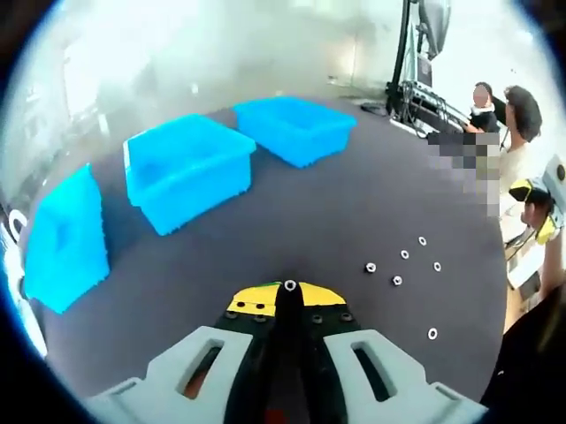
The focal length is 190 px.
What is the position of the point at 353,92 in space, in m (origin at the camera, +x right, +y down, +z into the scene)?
(0.349, -0.596, 0.835)

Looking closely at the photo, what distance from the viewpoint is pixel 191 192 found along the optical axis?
0.464ft

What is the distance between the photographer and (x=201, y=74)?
0.345 metres

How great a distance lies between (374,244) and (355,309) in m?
0.064

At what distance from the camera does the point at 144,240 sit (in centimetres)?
13.2

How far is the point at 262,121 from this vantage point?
0.758 ft

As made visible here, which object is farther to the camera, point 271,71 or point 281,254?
point 271,71

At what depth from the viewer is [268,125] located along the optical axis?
0.228 m

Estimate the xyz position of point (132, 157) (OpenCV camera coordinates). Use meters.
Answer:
(-0.215, -0.063, 0.186)

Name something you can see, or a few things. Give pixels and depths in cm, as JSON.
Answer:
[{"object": "small nut", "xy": [289, 285], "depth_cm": 11.6}, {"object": "dark table", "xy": [353, 204], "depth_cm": 18.7}]

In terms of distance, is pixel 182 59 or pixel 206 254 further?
pixel 182 59

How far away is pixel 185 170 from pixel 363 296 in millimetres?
163

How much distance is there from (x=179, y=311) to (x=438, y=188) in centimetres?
35.9

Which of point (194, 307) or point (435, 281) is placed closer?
point (194, 307)

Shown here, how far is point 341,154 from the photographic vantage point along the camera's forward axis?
0.269m

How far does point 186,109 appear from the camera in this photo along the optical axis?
0.378 metres

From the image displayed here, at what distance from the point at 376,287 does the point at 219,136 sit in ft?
0.710

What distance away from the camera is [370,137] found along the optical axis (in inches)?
13.48
